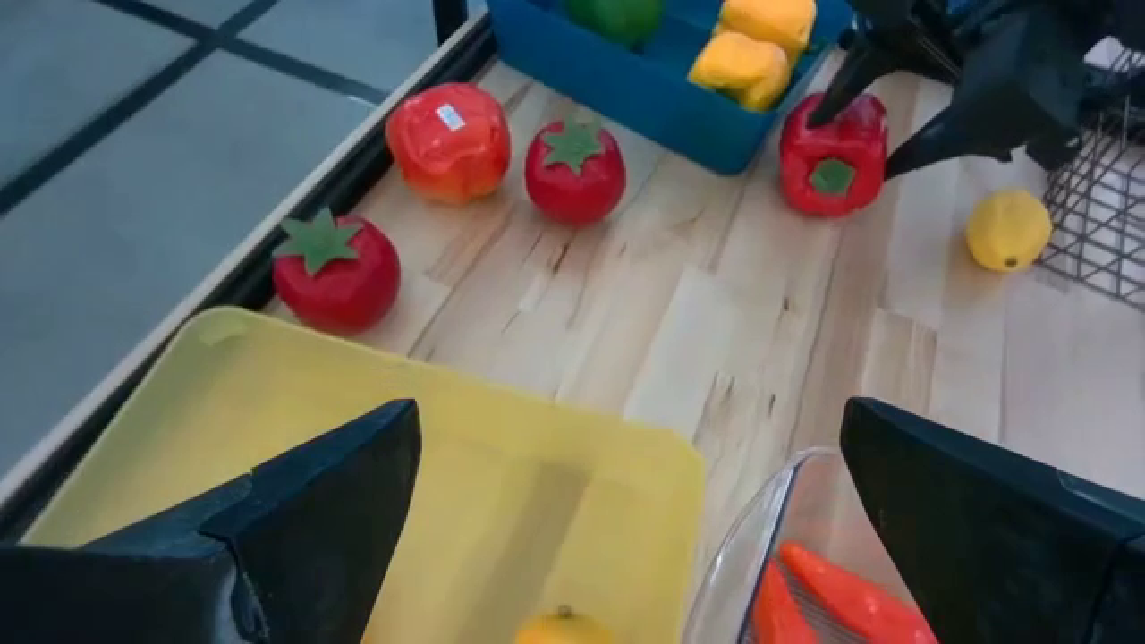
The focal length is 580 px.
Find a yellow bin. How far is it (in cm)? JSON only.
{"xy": [555, 521], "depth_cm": 30.7}
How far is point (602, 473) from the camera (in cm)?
31.9
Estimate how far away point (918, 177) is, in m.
0.47
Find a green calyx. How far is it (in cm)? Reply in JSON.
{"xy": [315, 242], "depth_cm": 30.7}
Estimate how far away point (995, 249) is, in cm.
40.1
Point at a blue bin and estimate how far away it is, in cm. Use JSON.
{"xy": [630, 83], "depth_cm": 42.6}
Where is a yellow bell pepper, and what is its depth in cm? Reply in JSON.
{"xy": [741, 68], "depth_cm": 41.3}
